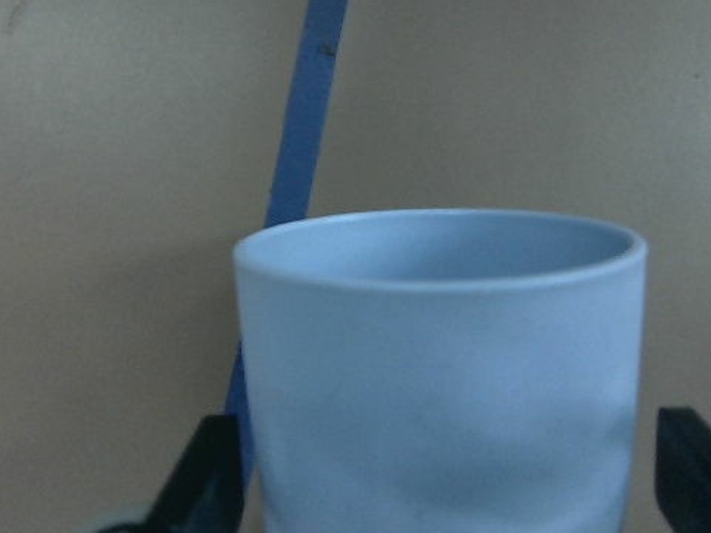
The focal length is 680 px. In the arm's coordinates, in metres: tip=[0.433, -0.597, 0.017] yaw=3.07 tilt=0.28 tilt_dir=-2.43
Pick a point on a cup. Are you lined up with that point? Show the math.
Cup: at (443, 371)
Where the gripper would land: (444, 428)
Offset right in the image ≈ -0.013 m
Offset up in the image ≈ 0.023 m
Image right, in the arm's axes = (cos(yaw), sin(yaw)) = (cos(3.07), sin(3.07)) = (-0.997, 0.072)
Image up, in the arm's axes = (-sin(yaw), cos(yaw)) = (-0.072, -0.997)
Move = offset right × image right + offset up × image up = -0.013 × (-0.997, 0.072) + 0.023 × (-0.072, -0.997) = (0.011, -0.024) m
Target = tip + move = (0.433, -0.597) + (0.011, -0.024) = (0.444, -0.621) m
Length of the move = √(0.011² + (-0.024)²) = 0.026 m
Lined up (within 0.02 m)? 0.026 ≥ 0.02, so no
